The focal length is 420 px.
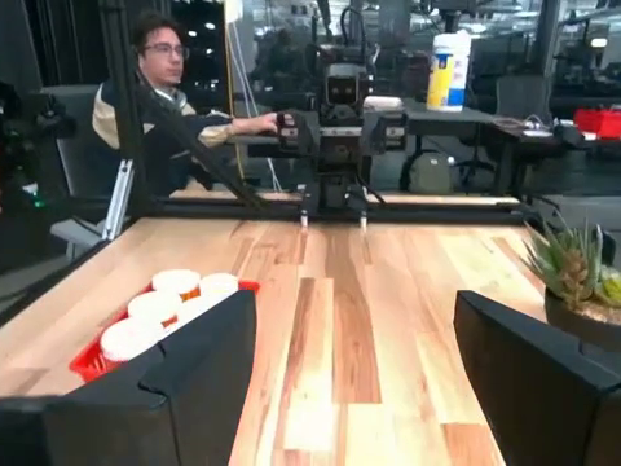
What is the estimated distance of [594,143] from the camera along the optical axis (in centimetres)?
219.3

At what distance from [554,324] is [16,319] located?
1.894ft

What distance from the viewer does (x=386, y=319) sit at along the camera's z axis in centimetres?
47.7

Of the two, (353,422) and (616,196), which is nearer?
(353,422)

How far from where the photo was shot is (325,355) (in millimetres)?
417

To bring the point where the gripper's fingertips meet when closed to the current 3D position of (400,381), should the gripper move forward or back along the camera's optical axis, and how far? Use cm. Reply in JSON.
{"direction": "forward", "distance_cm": 27.2}

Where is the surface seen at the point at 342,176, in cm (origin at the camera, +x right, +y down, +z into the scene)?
(5.8, -10.1, 75.3)

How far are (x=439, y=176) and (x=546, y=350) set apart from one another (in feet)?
11.759

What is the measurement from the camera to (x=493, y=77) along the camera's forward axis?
335.4 cm

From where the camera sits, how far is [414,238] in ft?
2.309

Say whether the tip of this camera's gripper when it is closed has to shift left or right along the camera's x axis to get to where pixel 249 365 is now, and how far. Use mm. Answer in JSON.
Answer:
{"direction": "left", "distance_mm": 28}

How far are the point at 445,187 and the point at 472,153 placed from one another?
482mm

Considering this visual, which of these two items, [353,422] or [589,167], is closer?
[353,422]

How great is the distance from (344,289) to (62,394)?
32.0 centimetres

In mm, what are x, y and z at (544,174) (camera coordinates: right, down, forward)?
(2061, -519, 3628)

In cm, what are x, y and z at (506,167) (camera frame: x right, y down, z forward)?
(127.7, -42.5, 269.1)

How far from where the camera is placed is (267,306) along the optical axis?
50.3 cm

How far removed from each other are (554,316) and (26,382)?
50.2 cm

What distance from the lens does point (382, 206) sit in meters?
0.825

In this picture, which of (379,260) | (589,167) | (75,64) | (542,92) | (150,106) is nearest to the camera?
(379,260)

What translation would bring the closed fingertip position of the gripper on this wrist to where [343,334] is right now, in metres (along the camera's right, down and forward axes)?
(0.022, 0.090, 0.341)

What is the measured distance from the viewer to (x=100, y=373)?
1.142 feet

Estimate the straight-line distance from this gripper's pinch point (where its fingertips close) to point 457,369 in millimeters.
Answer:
333

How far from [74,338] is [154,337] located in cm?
16.3

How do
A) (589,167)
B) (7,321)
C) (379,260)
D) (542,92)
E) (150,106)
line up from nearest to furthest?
(7,321) < (379,260) < (150,106) < (542,92) < (589,167)

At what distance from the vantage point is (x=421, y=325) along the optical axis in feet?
1.528

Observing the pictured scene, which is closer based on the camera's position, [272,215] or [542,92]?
[272,215]
